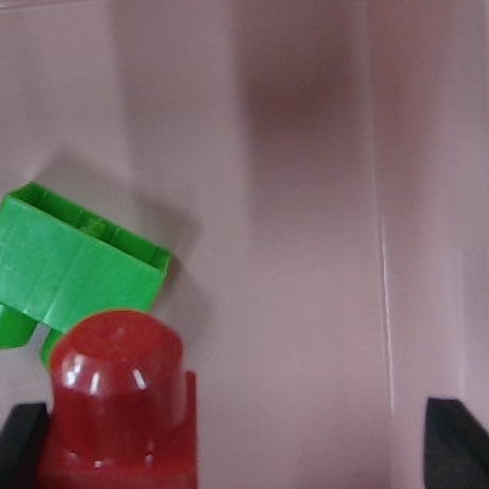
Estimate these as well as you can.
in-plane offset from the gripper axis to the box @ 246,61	1 cm right, 10 cm up
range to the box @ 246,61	26 cm
